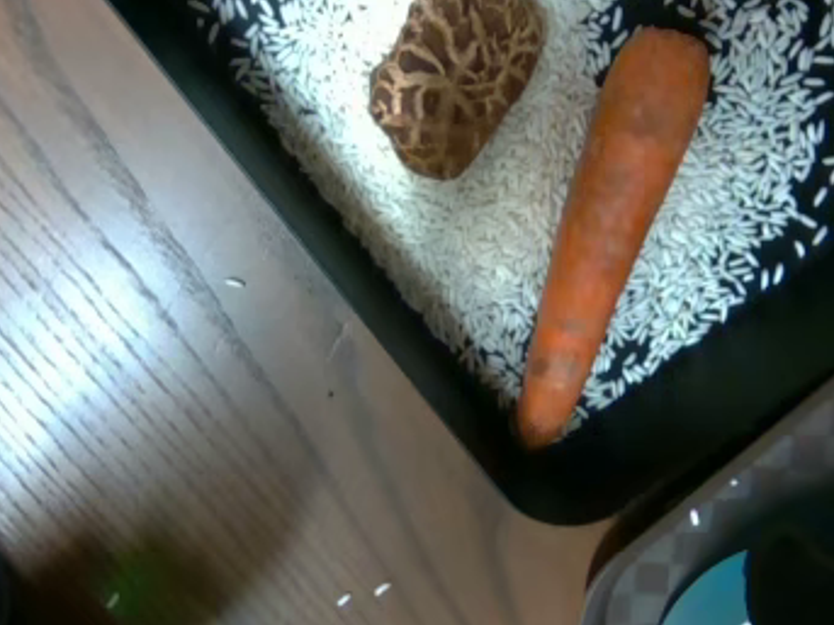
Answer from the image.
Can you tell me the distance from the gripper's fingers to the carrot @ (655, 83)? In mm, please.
169
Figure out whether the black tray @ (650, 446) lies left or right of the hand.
right
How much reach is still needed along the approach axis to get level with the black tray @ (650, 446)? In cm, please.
13.3
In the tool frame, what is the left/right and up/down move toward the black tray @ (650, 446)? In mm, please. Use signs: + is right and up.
[87, -82]
